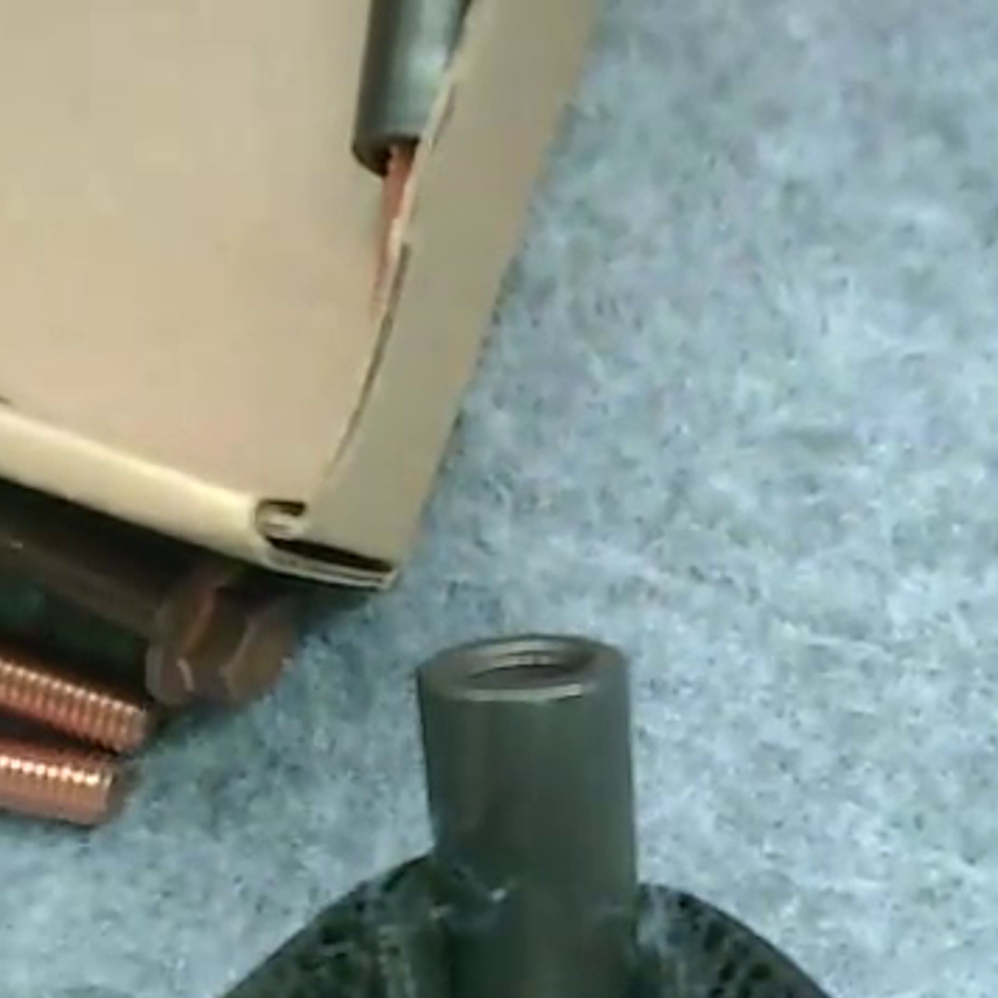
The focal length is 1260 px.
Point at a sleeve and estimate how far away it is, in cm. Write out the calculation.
Position in the image: (528, 825)
Endpoints: (433, 855), (635, 846)
Size in pixels = √((635 - 433)² + (855 - 846)²) = 202 px
True size ≈ 1.8 cm
Distance from the camera = focal length × true size / size in pixels = 1260 × 1.8 / 202 = 11.2 cm
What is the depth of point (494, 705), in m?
0.104
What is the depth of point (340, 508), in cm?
11.4
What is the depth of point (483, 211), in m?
0.128
